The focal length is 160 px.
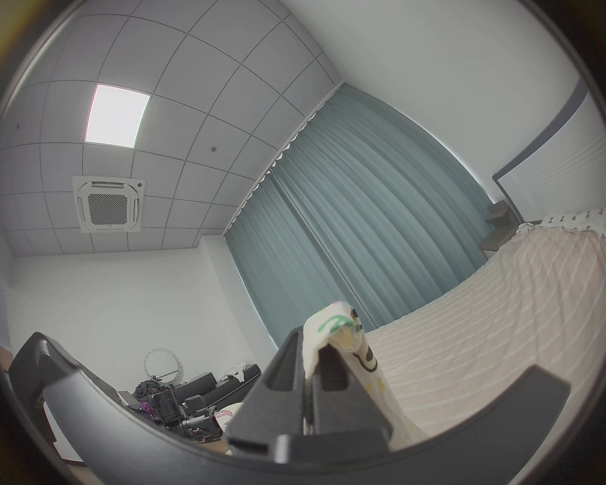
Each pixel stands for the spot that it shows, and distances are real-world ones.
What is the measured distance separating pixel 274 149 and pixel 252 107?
72.1cm

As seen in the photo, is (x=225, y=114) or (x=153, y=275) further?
(x=153, y=275)

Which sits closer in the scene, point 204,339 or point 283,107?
point 283,107

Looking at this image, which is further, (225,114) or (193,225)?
(193,225)

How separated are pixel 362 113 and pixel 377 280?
6.297 ft

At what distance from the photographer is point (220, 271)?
2601 millimetres

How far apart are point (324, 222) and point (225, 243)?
213.8cm

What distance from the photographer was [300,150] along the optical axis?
207.1 centimetres

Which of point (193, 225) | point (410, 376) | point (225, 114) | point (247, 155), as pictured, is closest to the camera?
point (410, 376)

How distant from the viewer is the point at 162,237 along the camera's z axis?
219.2cm

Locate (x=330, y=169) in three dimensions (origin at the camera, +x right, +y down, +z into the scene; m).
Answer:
(0.330, -0.875, 1.837)

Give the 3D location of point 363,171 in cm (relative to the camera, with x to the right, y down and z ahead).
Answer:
(65.4, -76.7, 162.6)

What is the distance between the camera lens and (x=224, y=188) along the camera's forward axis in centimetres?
224.9

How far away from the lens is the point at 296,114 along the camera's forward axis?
5.970 ft

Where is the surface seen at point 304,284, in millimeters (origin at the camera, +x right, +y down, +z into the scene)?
(23, 543, 2100)

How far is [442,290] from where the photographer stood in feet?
4.029

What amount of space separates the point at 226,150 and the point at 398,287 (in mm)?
2513

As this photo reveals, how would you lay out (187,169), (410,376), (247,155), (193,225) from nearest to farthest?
(410,376) → (187,169) → (247,155) → (193,225)

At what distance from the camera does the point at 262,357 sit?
213.2 centimetres

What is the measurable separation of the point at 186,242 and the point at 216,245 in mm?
583

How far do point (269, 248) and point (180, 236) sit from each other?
166.4 centimetres

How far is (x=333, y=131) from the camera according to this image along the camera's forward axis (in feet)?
5.838

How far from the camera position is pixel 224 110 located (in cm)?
132.4
